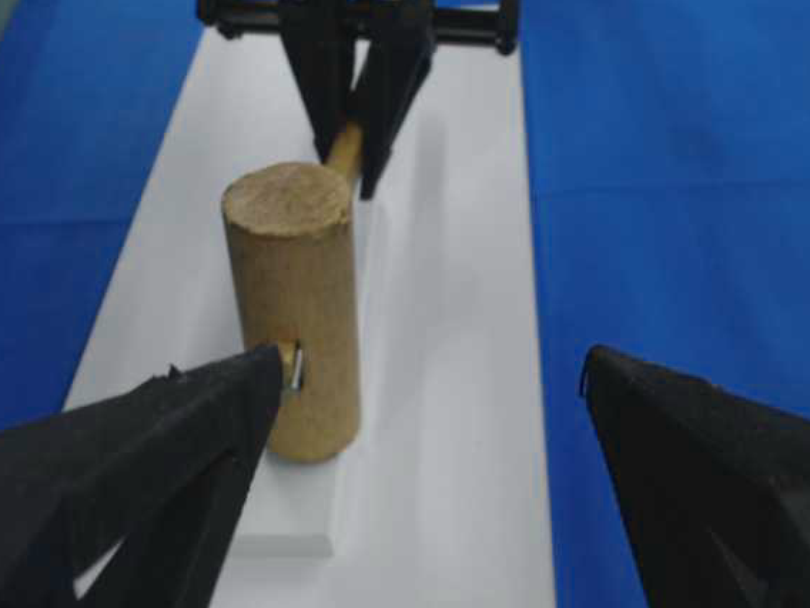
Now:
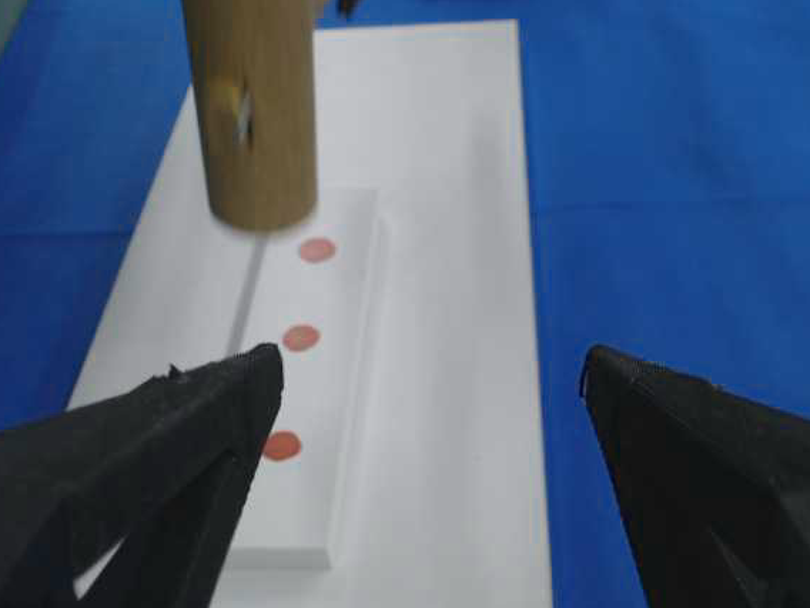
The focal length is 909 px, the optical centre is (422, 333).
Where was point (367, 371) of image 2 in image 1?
[367, 359]
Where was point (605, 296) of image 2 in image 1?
[605, 282]
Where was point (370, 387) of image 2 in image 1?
[370, 375]
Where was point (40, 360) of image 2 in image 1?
[40, 349]
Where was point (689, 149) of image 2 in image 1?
[689, 134]
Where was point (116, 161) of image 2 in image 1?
[114, 150]
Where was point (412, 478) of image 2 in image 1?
[414, 466]
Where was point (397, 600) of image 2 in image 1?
[399, 587]
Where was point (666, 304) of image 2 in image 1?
[667, 291]
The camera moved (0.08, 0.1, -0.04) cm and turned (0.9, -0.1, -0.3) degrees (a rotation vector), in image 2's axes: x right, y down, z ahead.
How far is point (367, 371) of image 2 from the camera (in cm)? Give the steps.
Same point in image 1: (367, 359)
Lens distortion: small
Corrected for the turn = (367, 359) rotated by (-0.9, 0.1, 0.3) degrees = (368, 373)
Parallax in y = 373 - 371 = 2 px, too small to triangulate
Depth by eye ≈ 44.3 cm
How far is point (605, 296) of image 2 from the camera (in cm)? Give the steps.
Same point in image 1: (605, 282)
Lens distortion: small
Corrected for the turn = (605, 282) rotated by (-0.9, 0.1, 0.3) degrees = (607, 297)
Parallax in x = 607 - 605 = 2 px, too small to triangulate
Depth by eye ≈ 46.9 cm
